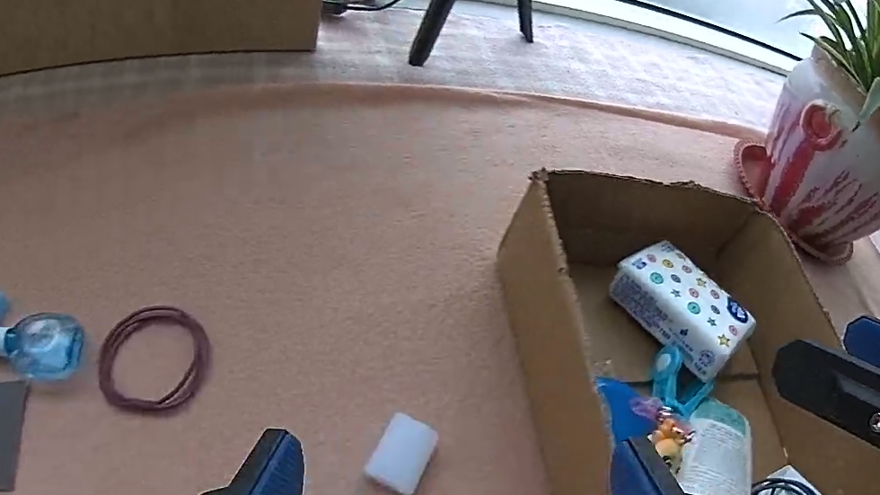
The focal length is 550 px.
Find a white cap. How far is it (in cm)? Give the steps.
Position in the image: (401, 456)
Edges: (385, 489), (418, 420)
Apparent size = √((418 − 385)² + (489 − 420)²) = 76 px
Actual size ≈ 3.1 cm
Depth = focal length × actual size ÷ apparent size = 550 × 3.1 ÷ 76 = 22.4 cm
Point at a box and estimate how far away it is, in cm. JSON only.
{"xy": [545, 326], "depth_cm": 23.6}
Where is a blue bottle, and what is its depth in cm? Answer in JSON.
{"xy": [47, 344], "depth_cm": 18.9}
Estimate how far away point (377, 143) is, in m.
0.335
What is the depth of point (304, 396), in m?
0.229
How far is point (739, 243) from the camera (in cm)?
32.2
